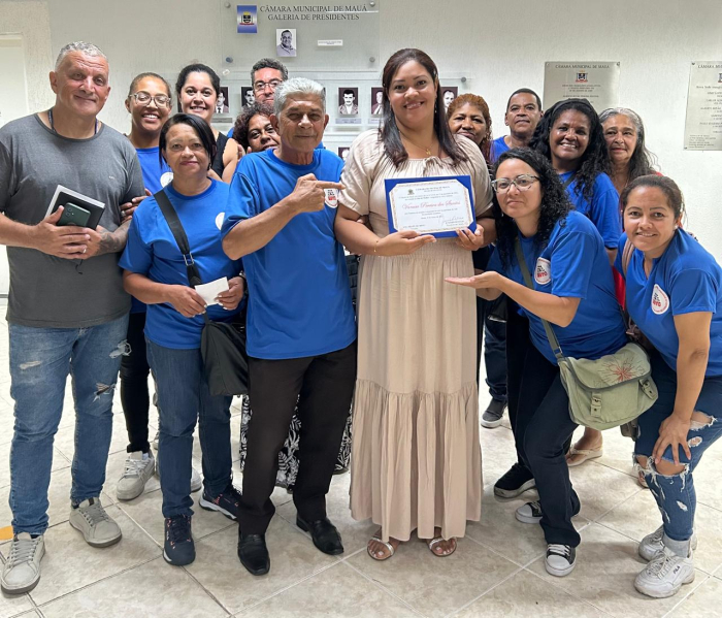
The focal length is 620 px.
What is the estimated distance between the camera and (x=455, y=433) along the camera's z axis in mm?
2248

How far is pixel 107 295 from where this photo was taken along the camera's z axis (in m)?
2.18

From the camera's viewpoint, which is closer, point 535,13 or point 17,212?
point 17,212

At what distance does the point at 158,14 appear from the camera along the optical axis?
5.10 m

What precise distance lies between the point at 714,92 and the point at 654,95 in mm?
485

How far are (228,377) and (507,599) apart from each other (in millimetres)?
1214

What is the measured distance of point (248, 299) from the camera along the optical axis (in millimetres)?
2207

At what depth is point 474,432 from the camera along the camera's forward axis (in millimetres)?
2320

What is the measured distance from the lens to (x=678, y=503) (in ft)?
6.96

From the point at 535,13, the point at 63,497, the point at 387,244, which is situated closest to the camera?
the point at 387,244

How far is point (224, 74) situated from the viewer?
516 centimetres

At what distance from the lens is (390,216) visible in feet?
6.57

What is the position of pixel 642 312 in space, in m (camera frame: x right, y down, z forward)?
(0.92, 0.01, 2.04)

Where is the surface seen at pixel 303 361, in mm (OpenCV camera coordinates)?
(-195, 179, 2121)

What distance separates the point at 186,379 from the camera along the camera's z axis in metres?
2.21

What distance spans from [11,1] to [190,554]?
502cm

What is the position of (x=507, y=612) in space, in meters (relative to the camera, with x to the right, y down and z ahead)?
(0.49, 1.00, 2.06)

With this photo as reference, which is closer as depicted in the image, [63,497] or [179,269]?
[179,269]

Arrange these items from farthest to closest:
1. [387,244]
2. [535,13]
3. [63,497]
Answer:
1. [535,13]
2. [63,497]
3. [387,244]

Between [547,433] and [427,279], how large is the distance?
27.6 inches

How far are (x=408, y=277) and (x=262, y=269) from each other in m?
0.49

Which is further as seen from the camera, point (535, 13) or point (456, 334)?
point (535, 13)

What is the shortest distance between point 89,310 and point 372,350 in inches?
38.8
